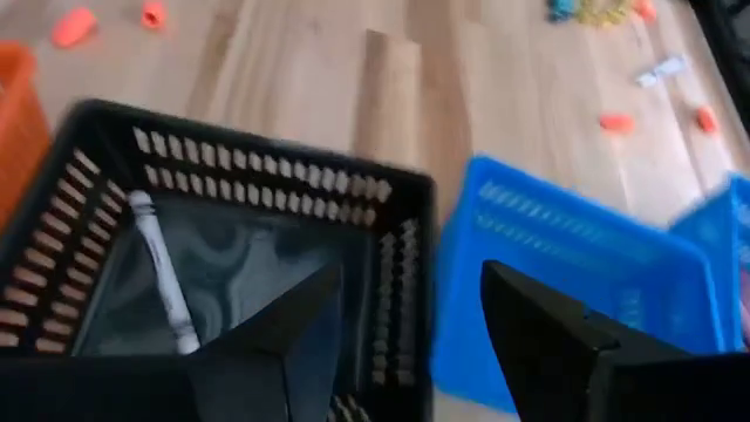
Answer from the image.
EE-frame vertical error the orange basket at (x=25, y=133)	3.2 centimetres up
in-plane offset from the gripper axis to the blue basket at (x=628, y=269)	14.3 centimetres to the right, 6.1 centimetres down
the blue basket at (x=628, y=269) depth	23.5 centimetres
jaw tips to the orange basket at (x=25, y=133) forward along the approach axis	5.4 centimetres
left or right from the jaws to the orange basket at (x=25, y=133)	Left
